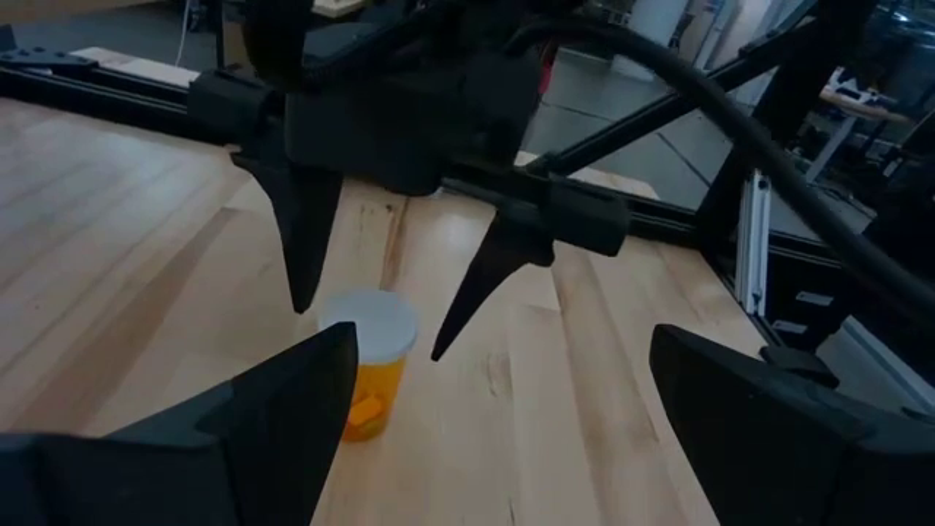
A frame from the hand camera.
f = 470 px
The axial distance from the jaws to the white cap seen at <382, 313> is 10.3 centimeters.
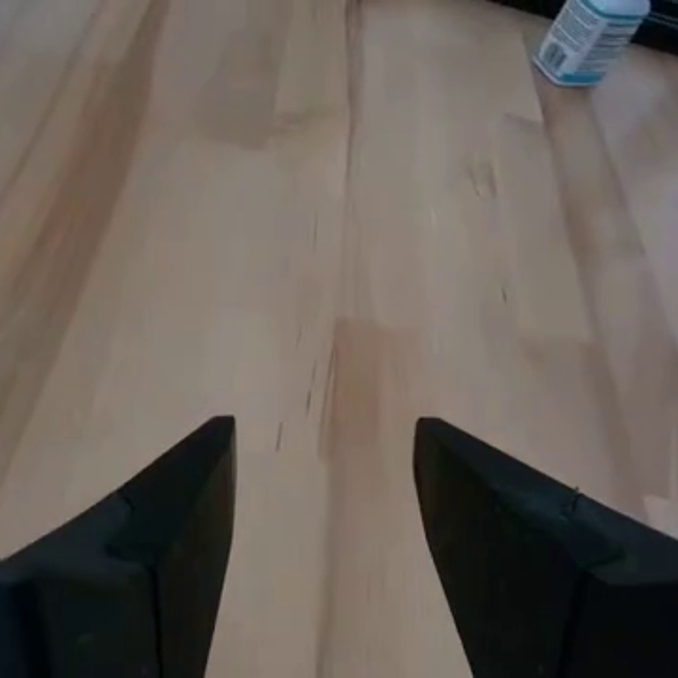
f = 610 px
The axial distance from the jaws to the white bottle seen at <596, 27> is 37.0 centimeters.
